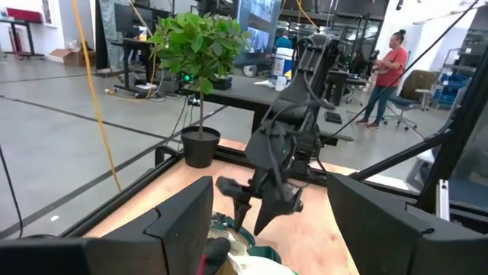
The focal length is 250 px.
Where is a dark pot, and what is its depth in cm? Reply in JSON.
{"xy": [199, 148], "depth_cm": 72.3}
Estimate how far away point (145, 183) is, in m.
0.632
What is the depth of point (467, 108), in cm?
59.1
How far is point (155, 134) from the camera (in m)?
3.167
